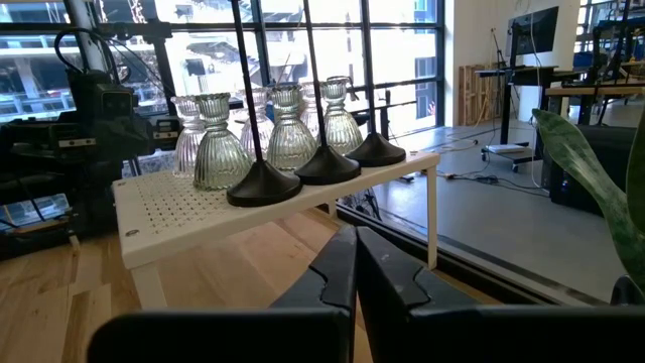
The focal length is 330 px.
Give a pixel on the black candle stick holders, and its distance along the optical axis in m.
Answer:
(264, 187), 0.273 m

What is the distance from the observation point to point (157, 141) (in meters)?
0.547

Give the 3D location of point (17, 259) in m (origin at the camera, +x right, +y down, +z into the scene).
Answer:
(-0.536, 0.134, 0.558)

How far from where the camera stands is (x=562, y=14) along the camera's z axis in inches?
113.23

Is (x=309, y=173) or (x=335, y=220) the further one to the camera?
(x=335, y=220)

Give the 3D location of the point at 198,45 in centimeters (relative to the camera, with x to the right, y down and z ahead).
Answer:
(-125.3, -130.0, 311.6)

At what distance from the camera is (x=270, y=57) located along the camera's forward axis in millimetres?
3712

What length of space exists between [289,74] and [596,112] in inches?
120.75

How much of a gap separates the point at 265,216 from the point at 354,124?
0.672 ft

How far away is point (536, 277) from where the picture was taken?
1654 mm

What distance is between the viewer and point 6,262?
0.549 meters

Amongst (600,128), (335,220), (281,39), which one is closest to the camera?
(335,220)

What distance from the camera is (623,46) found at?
2281mm

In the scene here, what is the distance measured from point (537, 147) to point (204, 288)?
358.4cm

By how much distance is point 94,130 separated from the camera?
0.489 metres

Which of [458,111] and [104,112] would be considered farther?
[458,111]

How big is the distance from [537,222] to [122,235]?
2.523 metres

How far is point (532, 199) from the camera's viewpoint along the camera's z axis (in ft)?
8.374
